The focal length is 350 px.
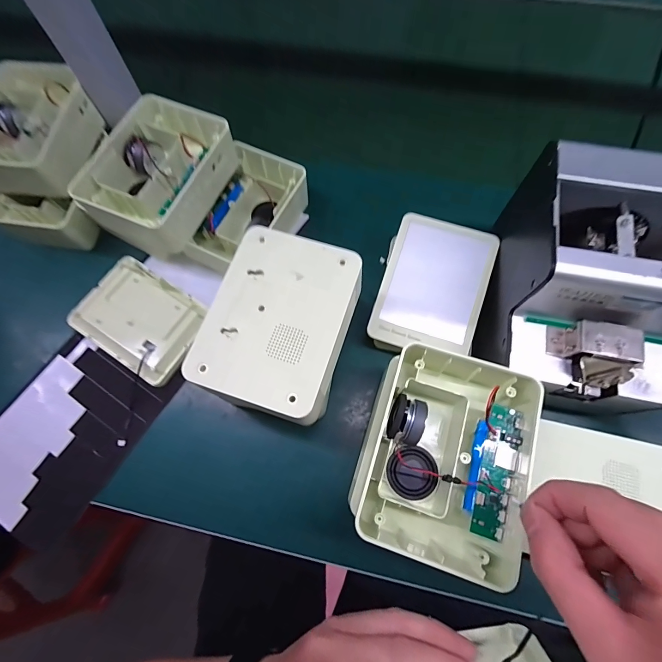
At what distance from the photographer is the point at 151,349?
0.366 m

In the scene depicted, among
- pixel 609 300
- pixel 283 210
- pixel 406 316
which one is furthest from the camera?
pixel 283 210

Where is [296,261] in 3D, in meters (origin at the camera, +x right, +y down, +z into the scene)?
(-0.028, -0.057, 0.285)

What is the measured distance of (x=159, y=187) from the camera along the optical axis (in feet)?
1.152

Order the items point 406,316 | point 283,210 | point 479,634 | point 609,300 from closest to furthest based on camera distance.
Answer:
point 479,634
point 609,300
point 406,316
point 283,210

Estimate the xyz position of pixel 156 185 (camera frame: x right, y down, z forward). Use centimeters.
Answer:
(-17.3, -14.4, 34.8)

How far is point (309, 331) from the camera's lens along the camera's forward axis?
0.863 feet

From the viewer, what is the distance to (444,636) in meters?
0.188

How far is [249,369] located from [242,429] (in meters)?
0.127

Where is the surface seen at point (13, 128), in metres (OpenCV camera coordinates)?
(-0.347, -0.222, 0.384)

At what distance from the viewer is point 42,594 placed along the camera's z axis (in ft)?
2.365

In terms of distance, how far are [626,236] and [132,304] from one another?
1.493 ft

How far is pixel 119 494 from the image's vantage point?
333mm

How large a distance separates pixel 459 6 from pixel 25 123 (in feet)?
2.118

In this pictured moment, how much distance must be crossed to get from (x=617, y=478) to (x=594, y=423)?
0.121m

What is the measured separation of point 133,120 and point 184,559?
972 mm

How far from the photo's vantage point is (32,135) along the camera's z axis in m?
0.373

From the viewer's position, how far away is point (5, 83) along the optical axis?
385 mm

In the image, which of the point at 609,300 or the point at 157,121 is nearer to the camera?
the point at 609,300

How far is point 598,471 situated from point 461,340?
14.7 cm

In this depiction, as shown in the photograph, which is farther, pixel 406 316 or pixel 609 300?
pixel 406 316

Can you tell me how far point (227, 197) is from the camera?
405 millimetres

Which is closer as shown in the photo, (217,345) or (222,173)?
(217,345)
